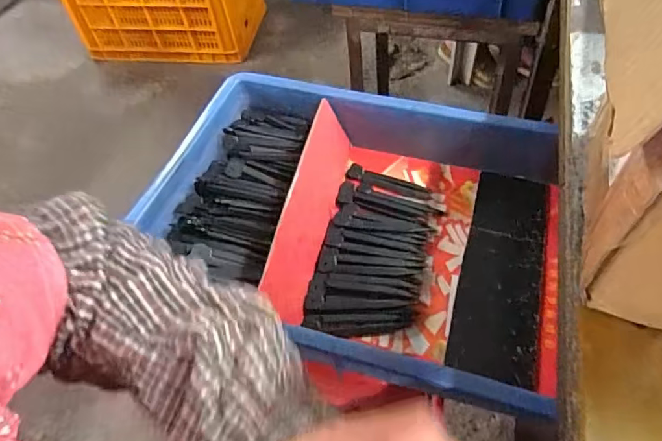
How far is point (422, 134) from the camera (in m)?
0.446
